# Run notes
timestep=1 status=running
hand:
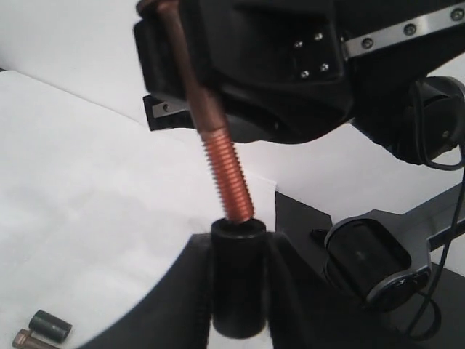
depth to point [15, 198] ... 455 mm
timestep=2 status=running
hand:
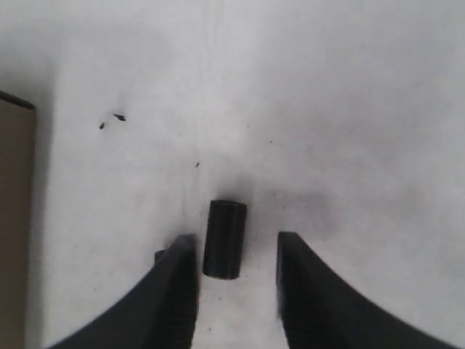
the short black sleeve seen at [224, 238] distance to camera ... 160 mm
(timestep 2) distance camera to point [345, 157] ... 175 mm
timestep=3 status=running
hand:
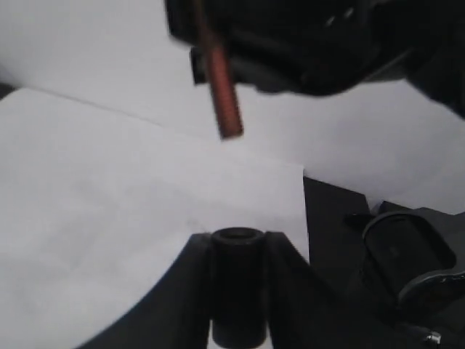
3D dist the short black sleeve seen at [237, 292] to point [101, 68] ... 628 mm
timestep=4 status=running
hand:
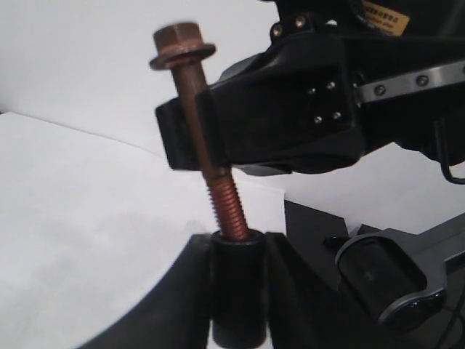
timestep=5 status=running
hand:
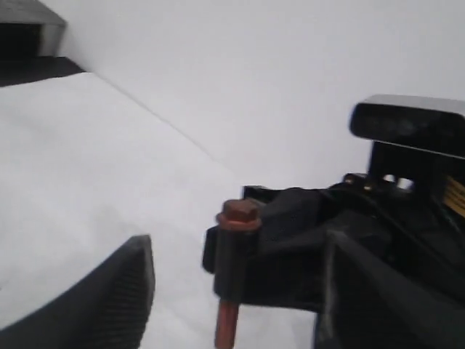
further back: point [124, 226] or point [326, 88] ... point [326, 88]
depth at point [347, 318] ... 97 mm
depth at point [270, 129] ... 698 mm
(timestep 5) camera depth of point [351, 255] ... 96 mm
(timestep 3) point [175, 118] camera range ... 686 mm
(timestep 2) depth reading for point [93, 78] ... 184 mm
